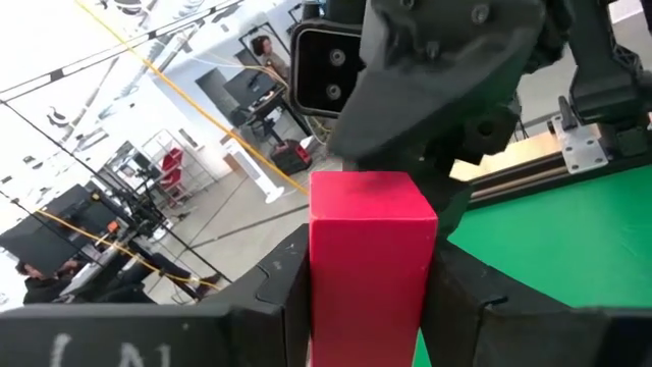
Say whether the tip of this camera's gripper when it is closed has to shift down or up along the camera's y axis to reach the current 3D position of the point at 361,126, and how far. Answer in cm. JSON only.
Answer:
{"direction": "up", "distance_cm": 3.4}

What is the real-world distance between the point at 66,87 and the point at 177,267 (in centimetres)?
326.7

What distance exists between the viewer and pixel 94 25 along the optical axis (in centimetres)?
379.8

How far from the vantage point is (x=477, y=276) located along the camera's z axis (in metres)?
0.069

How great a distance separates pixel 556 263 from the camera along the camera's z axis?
44.0cm

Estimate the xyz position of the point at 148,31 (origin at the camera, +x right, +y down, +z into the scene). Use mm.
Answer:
(-2256, -1945, 4088)

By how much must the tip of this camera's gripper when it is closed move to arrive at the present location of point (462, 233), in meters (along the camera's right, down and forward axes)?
(0.229, 0.065, 0.482)

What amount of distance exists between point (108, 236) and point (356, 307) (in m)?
2.850

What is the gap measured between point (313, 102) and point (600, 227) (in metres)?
0.467

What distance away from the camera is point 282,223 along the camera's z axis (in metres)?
3.456

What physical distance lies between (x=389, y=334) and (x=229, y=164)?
5941 millimetres

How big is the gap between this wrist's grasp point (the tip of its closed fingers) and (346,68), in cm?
10.2

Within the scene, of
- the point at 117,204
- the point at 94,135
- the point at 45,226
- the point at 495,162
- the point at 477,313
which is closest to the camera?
the point at 477,313

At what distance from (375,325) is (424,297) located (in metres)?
0.015

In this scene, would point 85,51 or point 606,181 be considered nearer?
point 606,181

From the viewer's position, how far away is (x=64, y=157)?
12.824 feet

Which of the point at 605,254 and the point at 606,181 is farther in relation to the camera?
the point at 606,181

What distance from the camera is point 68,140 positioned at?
168.18 inches

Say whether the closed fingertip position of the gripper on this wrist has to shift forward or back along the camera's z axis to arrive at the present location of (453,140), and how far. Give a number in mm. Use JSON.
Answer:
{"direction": "forward", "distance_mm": 42}

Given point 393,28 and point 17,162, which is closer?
point 393,28

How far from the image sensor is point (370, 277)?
0.266 ft

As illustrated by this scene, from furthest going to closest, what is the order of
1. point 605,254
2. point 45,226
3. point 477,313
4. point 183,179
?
point 183,179
point 45,226
point 605,254
point 477,313

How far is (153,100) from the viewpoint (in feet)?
15.985

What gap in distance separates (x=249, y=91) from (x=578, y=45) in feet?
14.610

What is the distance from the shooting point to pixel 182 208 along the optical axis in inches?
215.72

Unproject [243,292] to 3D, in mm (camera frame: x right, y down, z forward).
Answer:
(-16, 20, 63)

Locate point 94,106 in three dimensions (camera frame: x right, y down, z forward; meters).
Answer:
(-3.195, -1.093, 4.455)
